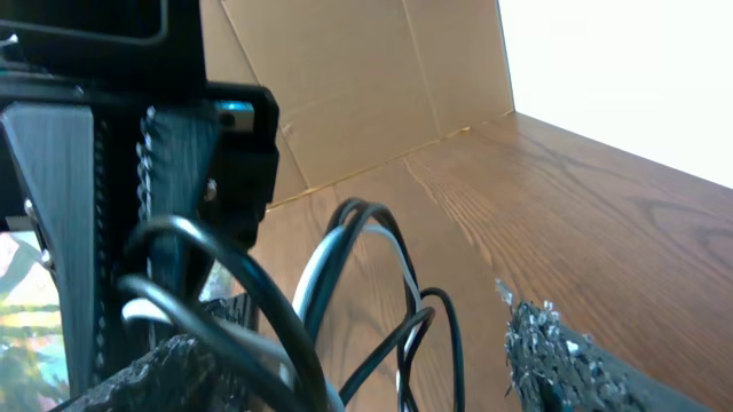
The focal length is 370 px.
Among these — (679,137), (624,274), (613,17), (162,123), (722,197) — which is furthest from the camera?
(613,17)

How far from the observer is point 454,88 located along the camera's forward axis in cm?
96.5

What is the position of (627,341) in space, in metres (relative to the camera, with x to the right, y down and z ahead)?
(0.283, 0.148, 0.394)

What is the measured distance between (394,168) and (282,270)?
0.400 meters

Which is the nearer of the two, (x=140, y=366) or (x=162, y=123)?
(x=140, y=366)

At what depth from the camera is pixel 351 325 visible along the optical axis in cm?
55.1

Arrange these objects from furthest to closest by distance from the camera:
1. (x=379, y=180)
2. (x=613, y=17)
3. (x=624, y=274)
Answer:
(x=379, y=180) > (x=613, y=17) > (x=624, y=274)

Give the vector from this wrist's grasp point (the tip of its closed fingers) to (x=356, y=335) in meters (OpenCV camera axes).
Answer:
(-0.009, 0.154, 0.435)

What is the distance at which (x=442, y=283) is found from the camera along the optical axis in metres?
0.561

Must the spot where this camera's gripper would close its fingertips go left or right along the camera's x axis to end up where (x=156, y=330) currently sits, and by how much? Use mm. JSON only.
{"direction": "left", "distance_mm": 46}

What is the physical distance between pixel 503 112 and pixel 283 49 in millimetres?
601

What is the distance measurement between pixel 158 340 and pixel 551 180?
0.725 metres

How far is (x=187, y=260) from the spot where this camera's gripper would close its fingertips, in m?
0.048

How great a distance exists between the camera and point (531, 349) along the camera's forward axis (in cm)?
8.1

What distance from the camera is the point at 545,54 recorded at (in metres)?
0.811

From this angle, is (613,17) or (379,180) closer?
(613,17)

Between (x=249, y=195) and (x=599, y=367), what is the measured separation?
0.130 m

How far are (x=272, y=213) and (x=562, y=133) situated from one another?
72.8cm

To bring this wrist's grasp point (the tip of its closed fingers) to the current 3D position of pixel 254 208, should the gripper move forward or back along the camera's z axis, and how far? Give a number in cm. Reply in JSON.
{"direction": "forward", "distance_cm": 6.3}

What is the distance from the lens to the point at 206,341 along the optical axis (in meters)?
0.076

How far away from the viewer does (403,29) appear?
88.0 cm

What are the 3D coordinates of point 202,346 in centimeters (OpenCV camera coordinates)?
(-3.3, 2.9, 7.5)

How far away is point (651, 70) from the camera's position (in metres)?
0.580

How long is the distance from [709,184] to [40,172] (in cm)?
74.3

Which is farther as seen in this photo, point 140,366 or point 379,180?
point 379,180

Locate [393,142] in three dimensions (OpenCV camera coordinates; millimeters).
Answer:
(81, -164, 996)

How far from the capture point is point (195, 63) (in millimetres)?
126
